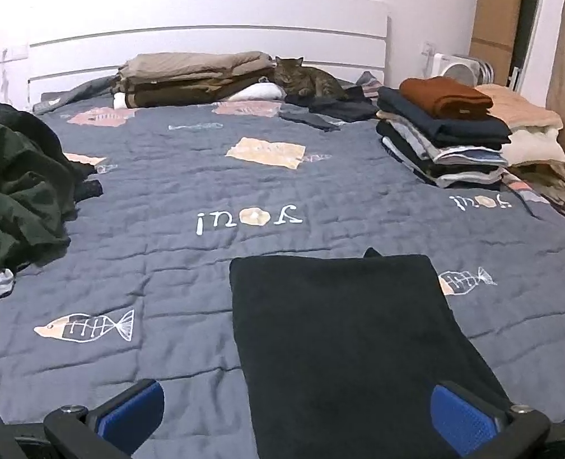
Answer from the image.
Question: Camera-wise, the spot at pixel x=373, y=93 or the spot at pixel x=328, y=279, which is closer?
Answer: the spot at pixel x=328, y=279

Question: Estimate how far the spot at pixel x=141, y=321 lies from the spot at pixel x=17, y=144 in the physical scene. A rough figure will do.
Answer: 39 cm

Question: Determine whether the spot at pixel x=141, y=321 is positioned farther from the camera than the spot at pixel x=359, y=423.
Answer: yes

